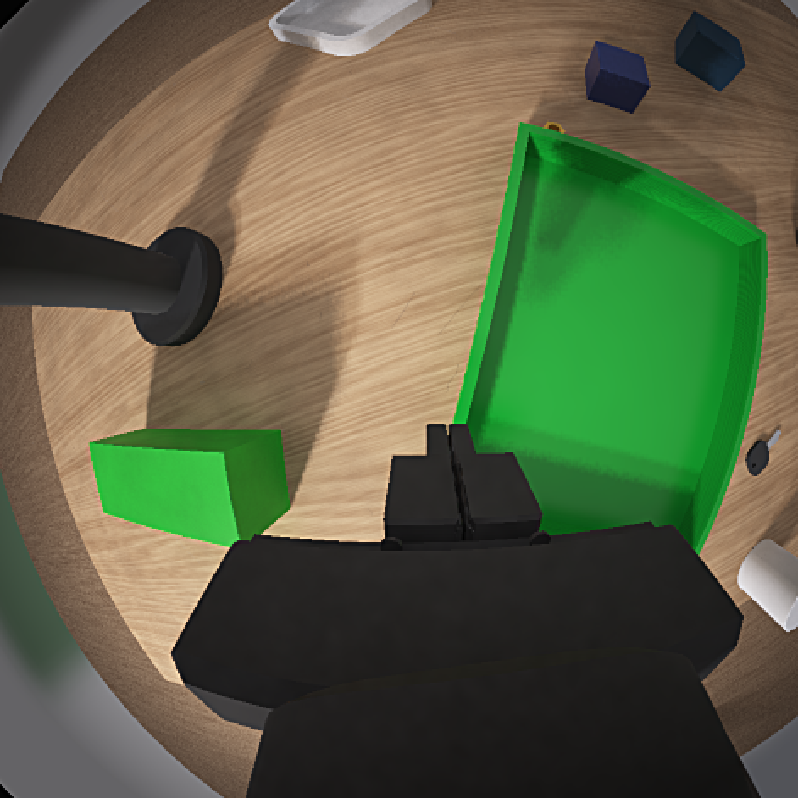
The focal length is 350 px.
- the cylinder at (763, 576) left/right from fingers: 10.3 in right
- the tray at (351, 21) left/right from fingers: 2.8 in left
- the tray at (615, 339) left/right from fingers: 4.1 in right
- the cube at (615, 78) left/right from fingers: 4.6 in right
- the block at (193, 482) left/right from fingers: 5.2 in left
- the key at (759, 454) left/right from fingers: 9.7 in right
